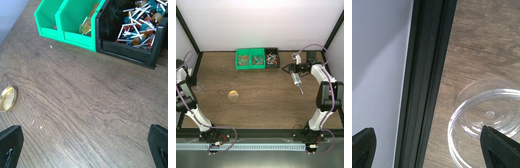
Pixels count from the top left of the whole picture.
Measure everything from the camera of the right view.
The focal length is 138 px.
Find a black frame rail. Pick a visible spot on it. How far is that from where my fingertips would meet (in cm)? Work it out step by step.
Where the fingertips would meet: at (428, 135), depth ≈ 9.5 cm
Black frame rail: at (426, 80), depth ≈ 17.3 cm
Forward = object depth - fingertip depth = 17.3 - 9.5 = 7.8 cm
Right of the fingertips ≈ -0.2 cm
Down from the fingertips ≈ -4.0 cm
Total distance = sqrt(forward^2 + right^2 + down^2) = sqrt(7.8^2 + (-0.2)^2 + (-4.0)^2) = 8.8 cm
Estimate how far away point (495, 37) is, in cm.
14.2
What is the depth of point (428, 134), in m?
0.190
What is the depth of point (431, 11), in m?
0.155
